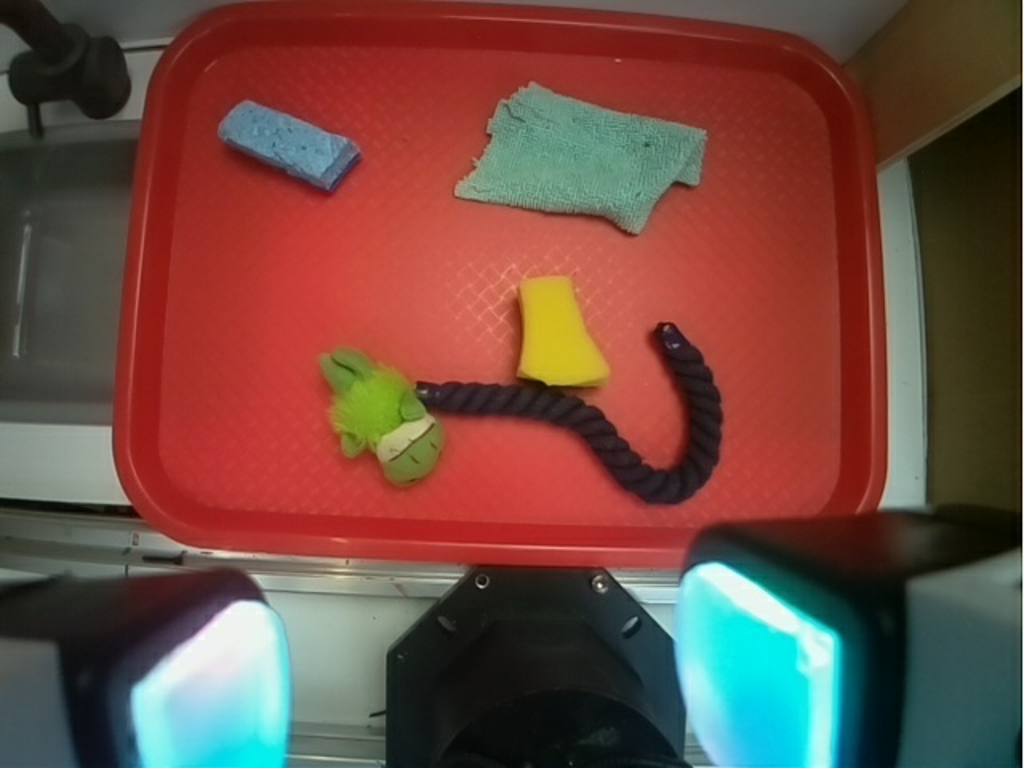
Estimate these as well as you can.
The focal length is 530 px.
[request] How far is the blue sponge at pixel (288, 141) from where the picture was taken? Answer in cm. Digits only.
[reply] 26.6
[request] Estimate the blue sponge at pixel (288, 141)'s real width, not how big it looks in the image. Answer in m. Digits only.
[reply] 0.029
